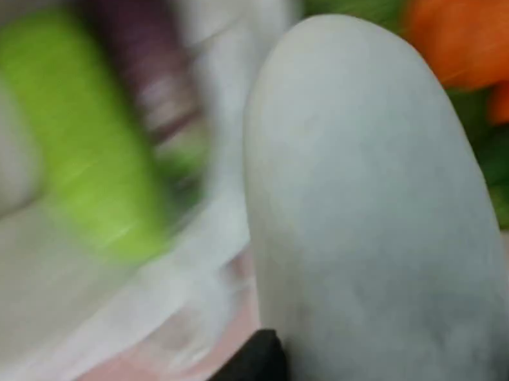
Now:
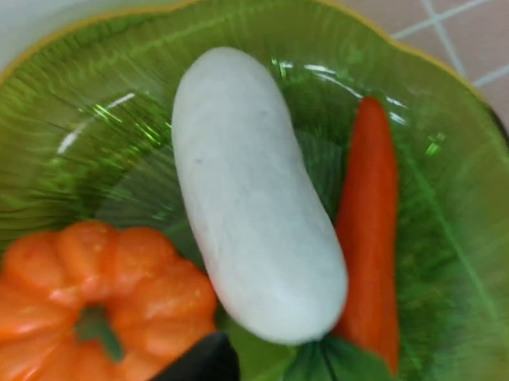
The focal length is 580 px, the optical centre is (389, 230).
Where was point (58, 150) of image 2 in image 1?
out of view
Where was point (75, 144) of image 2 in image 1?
out of view
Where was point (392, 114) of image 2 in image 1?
out of view
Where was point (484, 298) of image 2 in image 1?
out of view
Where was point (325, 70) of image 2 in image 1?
out of view
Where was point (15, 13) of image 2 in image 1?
out of view
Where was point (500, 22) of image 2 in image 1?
out of view
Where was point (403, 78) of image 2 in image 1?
out of view
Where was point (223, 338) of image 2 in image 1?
on the gripper
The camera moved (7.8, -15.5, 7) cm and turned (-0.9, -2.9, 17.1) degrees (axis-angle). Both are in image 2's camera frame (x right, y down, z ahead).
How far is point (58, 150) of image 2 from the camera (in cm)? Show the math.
In image 1: out of view, so can't triangulate
Estimated depth ≈ 25.4 cm
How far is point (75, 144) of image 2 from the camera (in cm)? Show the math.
In image 1: out of view, so can't triangulate
Estimated depth ≈ 25.8 cm
